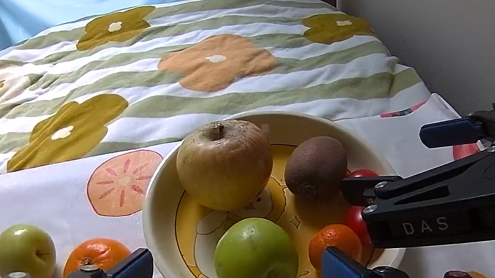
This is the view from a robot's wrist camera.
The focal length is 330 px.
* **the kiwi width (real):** 4.9 cm.
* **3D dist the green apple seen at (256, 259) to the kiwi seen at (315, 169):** 9.4 cm.
